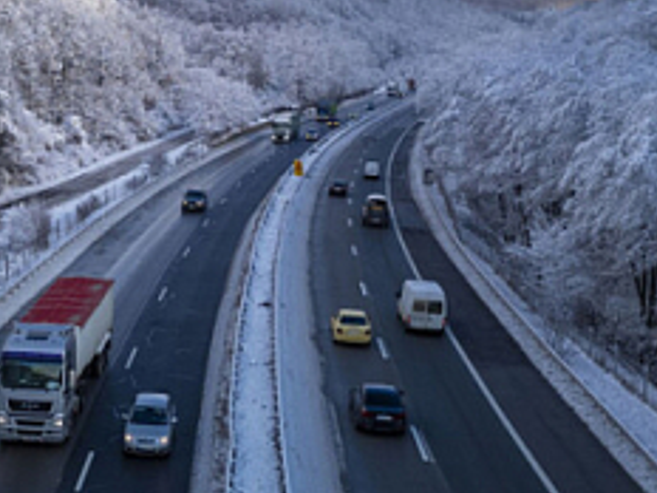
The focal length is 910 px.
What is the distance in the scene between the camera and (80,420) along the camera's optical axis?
77.3ft

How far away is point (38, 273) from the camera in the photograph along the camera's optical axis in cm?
3835

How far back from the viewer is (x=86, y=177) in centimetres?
7421

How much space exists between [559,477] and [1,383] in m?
13.3

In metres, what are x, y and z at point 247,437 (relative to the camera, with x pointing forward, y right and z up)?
(22.81, -2.08, -4.82)

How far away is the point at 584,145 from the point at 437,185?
35040 mm

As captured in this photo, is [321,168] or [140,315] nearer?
[140,315]

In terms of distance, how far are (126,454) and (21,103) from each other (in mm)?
60149

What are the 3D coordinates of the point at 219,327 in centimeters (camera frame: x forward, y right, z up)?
(3338, -409, -299)

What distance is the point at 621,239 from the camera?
35.9 metres

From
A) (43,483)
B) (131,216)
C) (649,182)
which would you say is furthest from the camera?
(131,216)

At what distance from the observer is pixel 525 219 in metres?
58.7

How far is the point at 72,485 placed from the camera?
19648 mm

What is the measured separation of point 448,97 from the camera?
264 feet

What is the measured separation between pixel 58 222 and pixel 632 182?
101ft

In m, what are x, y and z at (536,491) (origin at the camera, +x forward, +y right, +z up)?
(21.13, 4.53, -5.47)

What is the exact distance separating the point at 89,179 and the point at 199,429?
5261 cm

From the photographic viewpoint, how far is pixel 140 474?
2061 centimetres

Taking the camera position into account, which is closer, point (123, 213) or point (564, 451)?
point (564, 451)

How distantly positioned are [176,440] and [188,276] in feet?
61.3

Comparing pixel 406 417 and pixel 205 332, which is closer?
pixel 406 417

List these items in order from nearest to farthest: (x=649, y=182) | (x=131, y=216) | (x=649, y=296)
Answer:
(x=649, y=182), (x=649, y=296), (x=131, y=216)

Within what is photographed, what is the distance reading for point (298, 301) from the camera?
37314 mm
